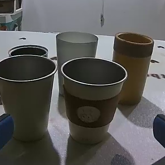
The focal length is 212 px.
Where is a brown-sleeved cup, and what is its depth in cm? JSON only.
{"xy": [92, 100], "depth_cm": 24.8}
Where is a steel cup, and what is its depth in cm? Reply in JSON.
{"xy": [25, 95], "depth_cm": 24.1}
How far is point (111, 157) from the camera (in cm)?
26.7
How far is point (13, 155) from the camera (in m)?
0.26
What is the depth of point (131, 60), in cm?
35.6
